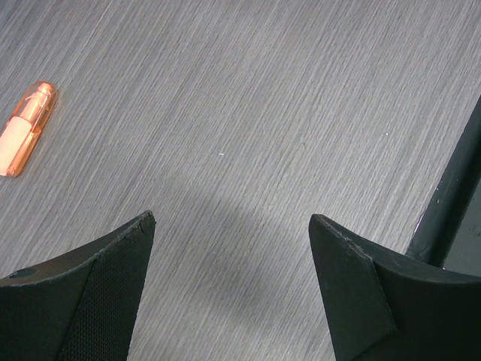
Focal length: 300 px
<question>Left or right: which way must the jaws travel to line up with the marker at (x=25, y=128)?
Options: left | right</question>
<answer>left</answer>
